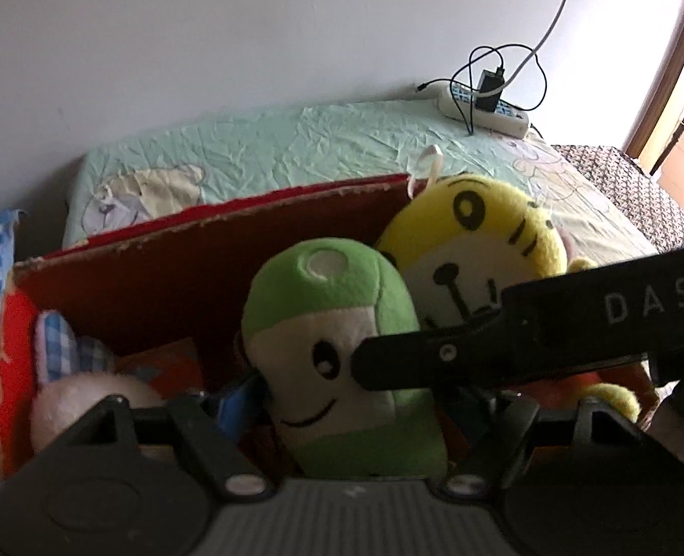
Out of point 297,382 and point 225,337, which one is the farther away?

Point 225,337

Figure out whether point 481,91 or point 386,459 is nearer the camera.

Point 386,459

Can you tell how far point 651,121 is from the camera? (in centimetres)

Approximately 100.0 cm

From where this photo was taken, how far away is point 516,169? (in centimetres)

Approximately 52.2 cm

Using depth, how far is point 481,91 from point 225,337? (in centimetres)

Approximately 56.2 cm

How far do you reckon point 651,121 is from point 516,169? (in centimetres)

Approximately 114.4 cm

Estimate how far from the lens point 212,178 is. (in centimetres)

Approximately 41.4 cm

